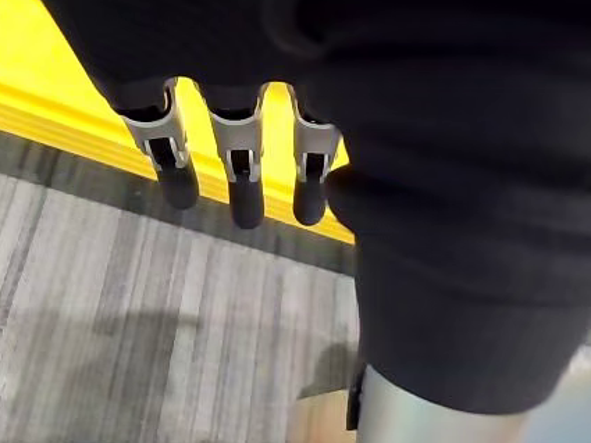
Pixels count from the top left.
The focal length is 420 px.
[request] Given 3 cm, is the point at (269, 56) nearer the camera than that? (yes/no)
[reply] No.
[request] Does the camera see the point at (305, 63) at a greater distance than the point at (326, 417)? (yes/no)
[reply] No.
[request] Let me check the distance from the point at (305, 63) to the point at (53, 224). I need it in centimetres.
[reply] Around 61.8 cm.
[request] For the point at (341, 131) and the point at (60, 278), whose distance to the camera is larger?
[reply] The point at (60, 278).
